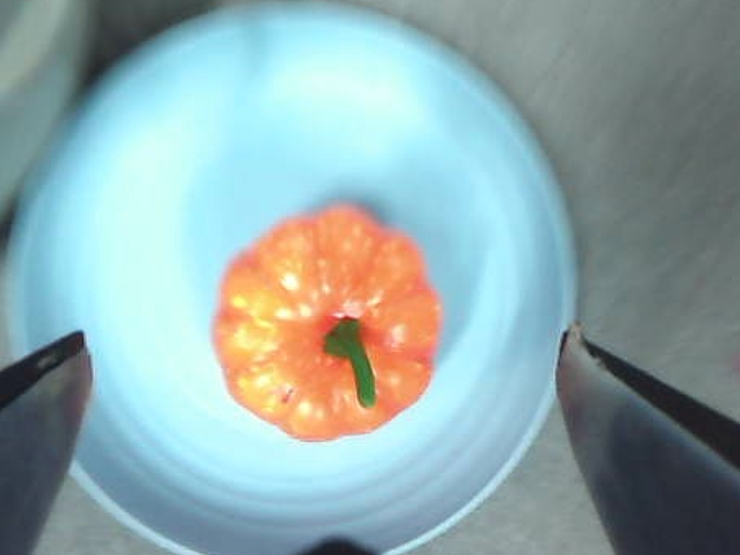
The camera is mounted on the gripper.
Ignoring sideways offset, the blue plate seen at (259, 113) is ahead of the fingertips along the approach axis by 17.4 centimeters.
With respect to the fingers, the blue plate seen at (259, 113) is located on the left.
